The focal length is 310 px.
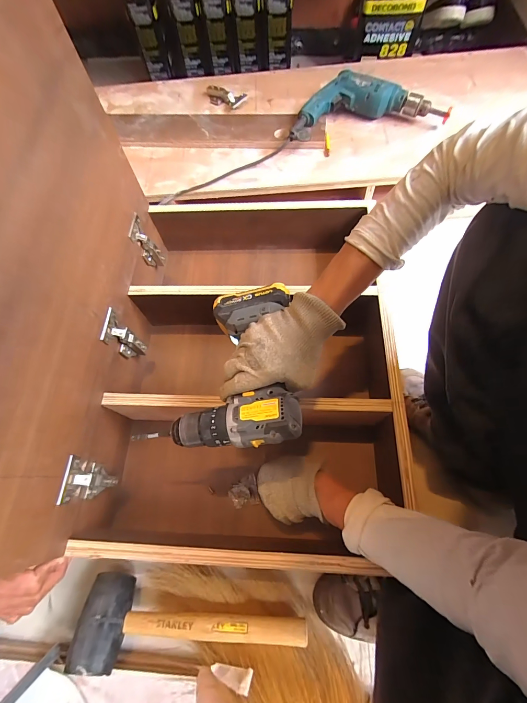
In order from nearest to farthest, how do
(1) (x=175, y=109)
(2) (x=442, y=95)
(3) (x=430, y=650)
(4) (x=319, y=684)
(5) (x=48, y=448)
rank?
1. (3) (x=430, y=650)
2. (5) (x=48, y=448)
3. (4) (x=319, y=684)
4. (2) (x=442, y=95)
5. (1) (x=175, y=109)

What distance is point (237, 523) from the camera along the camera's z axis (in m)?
0.54

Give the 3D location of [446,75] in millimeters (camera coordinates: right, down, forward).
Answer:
(457, -691, 773)

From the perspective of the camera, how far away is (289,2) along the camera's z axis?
86.2 cm

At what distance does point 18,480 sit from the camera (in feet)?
1.14

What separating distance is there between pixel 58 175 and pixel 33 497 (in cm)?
41.1

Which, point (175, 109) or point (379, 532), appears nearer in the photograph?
point (379, 532)

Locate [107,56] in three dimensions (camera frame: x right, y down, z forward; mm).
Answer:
(-640, -1211, 1269)

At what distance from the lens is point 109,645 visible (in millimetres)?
436

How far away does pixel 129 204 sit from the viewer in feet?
1.98

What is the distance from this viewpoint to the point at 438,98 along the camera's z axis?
2.318 ft

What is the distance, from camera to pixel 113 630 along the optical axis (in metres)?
0.45

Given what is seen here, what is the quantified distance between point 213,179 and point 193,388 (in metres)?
0.50

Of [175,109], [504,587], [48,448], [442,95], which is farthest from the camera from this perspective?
[175,109]

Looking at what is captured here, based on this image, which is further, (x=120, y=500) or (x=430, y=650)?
(x=120, y=500)

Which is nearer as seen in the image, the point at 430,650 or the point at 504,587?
the point at 504,587

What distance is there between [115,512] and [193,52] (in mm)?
1351

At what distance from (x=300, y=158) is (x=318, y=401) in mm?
590

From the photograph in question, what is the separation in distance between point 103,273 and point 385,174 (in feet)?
2.18

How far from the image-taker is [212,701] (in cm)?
44.9

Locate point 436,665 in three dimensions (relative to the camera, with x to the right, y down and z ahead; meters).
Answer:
(0.166, 0.301, 0.297)

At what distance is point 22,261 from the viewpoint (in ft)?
1.15

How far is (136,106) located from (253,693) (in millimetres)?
1279
